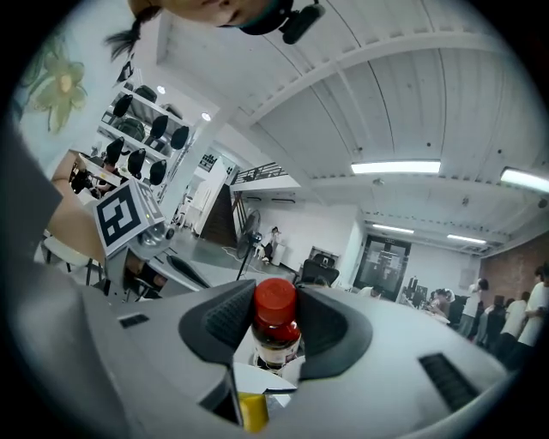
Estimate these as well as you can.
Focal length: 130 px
I'm trying to tell which is farther from the camera, the small bottle at (x=274, y=324) or the spot at (x=202, y=177). I'd go with the spot at (x=202, y=177).
Are the camera and the spot at (x=267, y=249) separated by more than 1.9 meters? (Y/N) Y
how far the spot at (x=224, y=114) from the small bottle at (x=274, y=324)
Report lengths in m. Roughly is fine. That's roughly 2.5 meters.
From this vantage point, how far off is the spot at (x=236, y=221)? Report lengths in m. Roughly is fine. Around 5.7 meters.
Is the spot at (x=224, y=114) farther from the camera than the spot at (x=272, y=123)? (Y/N) N
Can you tell how far the spot at (x=386, y=159) is from the camera? Report lengths in m. Roughly is fine. 1.6 meters.
Looking at this photo, what's the depth of the spot at (x=290, y=113)? Report lengths in m. Roughly is fine. That's 1.7 meters.
